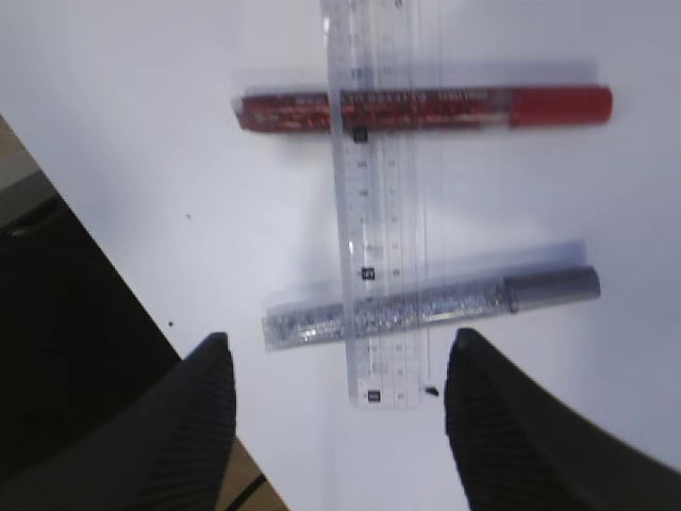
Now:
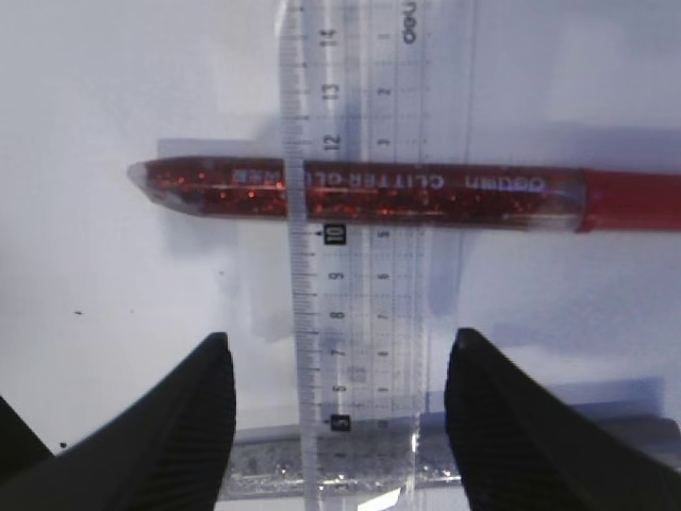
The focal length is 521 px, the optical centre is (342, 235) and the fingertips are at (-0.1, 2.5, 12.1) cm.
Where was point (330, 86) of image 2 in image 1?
[353, 36]
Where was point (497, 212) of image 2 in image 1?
[459, 114]
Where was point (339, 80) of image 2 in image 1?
[359, 32]
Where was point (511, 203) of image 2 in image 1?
[468, 109]
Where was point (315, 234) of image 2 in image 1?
[348, 139]
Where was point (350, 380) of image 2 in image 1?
[373, 244]
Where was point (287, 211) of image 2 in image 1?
[330, 123]
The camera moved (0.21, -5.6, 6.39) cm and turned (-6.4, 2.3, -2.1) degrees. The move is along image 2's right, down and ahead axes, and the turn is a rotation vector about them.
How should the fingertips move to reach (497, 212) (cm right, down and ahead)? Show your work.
In image 1: (459, 114)
Lens distortion: small
Corrected for the turn = (459, 114) rotated by (6.4, -2.3, 2.1) degrees = (446, 56)
Parallax in y = 56 - 212 = -156 px
Pixels from centre = 56 - 235 = -179 px
Depth = (focal length * move down - pixels from centre * move ahead) / parallax = (521 * (-5.6) - (-179) * 6.39) / (-156) = (-2917.6 - (-1143.81)) / (-156) = -1773.79 / (-156) = 11.4 cm
Right of the camera = (x - centre x) * depth / focal length = (497 - 342) * 11.4 / 521 = 3.4 cm
Down from the camera = (y - centre y) * depth / focal length = (212 - 235) * 11.4 / 521 = -0.5 cm
Offset = (right, down, depth) - fingertips = (3.4, -0.5, 11.4) - (-0.1, 2.5, 12.1) = (3.5, -3.0, -0.7) cm
Between the fingers? no
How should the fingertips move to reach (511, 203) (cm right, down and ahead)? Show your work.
In image 1: (468, 109)
Lens distortion: small
Corrected for the turn = (468, 109) rotated by (6.4, -2.3, 2.1) degrees = (456, 51)
Parallax in y = 51 - 203 = -152 px
Pixels from centre = 51 - 235 = -184 px
Depth = (focal length * move down - pixels from centre * move ahead) / parallax = (521 * (-5.6) - (-184) * 6.39) / (-152) = (-2917.6 - (-1175.76)) / (-152) = -1741.84 / (-152) = 11.5 cm
Right of the camera = (x - centre x) * depth / focal length = (511 - 342) * 11.5 / 521 = 3.7 cm
Down from the camera = (y - centre y) * depth / focal length = (203 - 235) * 11.5 / 521 = -0.7 cm
Offset = (right, down, depth) - fingertips = (3.7, -0.7, 11.5) - (-0.1, 2.5, 12.1) = (3.8, -3.2, -0.6) cm
Between the fingers? no
